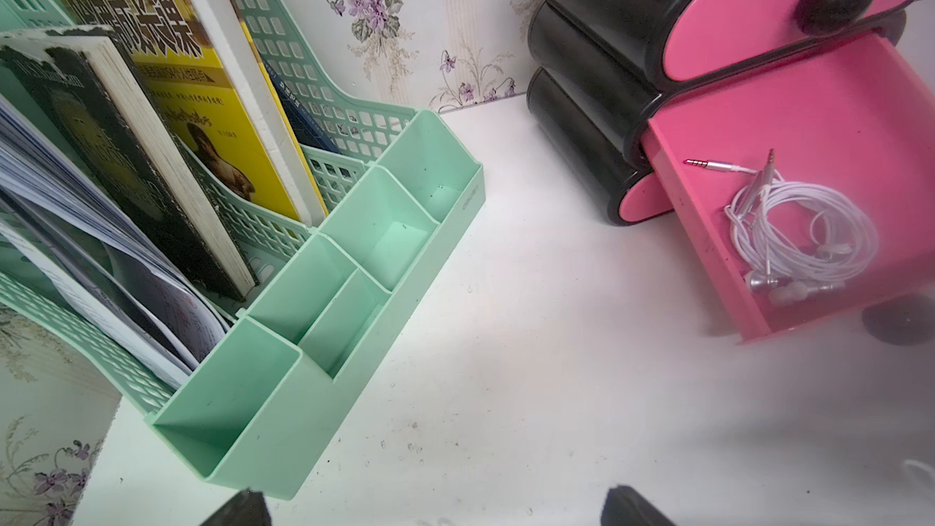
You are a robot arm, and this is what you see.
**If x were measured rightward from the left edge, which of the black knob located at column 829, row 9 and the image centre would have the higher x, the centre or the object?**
the object

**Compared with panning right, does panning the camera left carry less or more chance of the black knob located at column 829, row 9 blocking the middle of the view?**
less

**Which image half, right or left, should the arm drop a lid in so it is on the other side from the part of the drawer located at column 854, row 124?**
left

